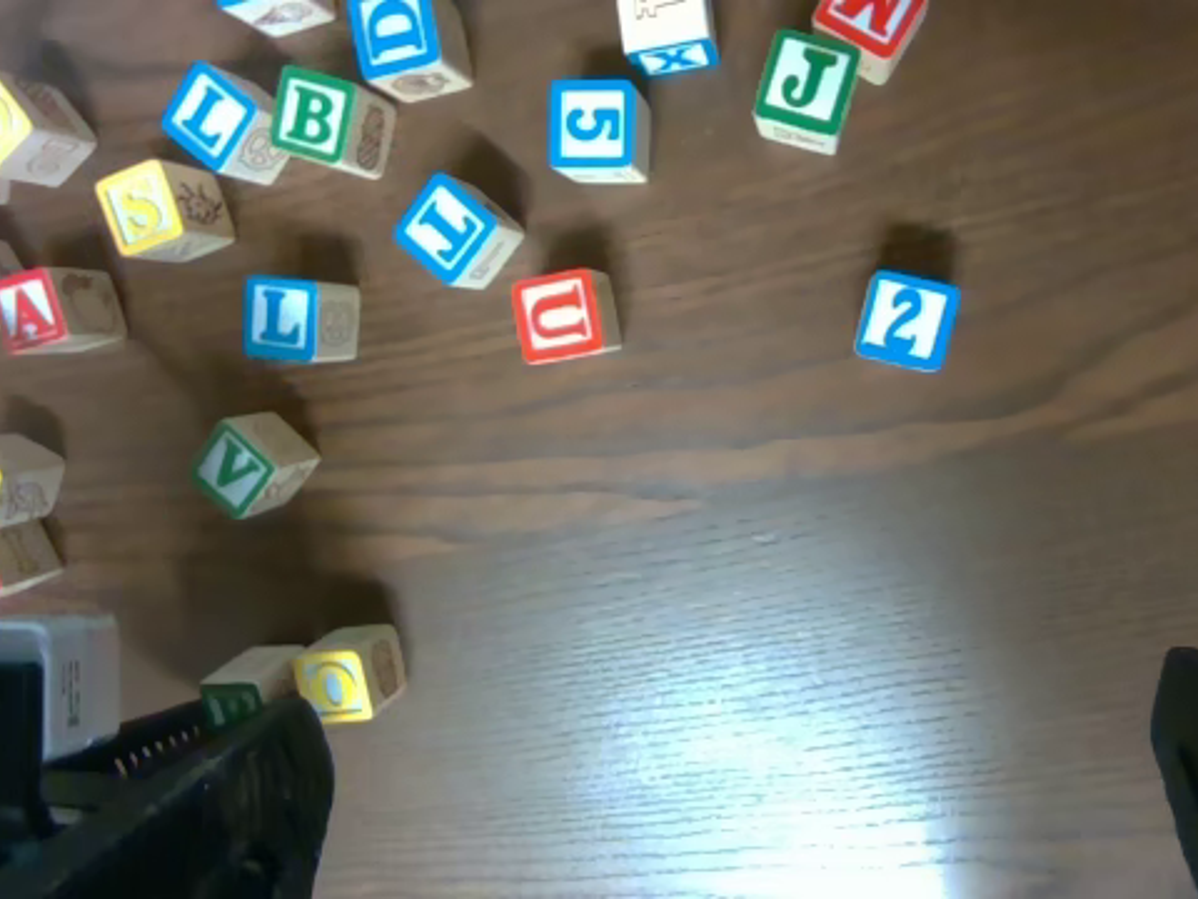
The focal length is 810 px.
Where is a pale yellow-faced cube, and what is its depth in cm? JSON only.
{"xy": [163, 203], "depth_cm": 30.7}
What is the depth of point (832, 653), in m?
0.327
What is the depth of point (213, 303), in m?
0.342
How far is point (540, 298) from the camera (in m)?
0.292
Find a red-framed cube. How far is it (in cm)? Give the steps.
Pixel: (562, 303)
Endpoints: (518, 323), (614, 307)
Size in pixels = √((614 − 518)² + (323 − 307)²) = 97 px
Real size ≈ 3.5 cm
Depth = focal length × real size / size in pixels = 810 × 3.5 / 97 = 29.2 cm
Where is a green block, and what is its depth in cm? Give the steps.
Pixel: (313, 111)
Endpoints: (303, 155), (323, 75)
Size in pixels = √((323 − 303)² + (155 − 75)²) = 82 px
Real size ≈ 2.9 cm
Depth = focal length × real size / size in pixels = 810 × 2.9 / 82 = 28.6 cm
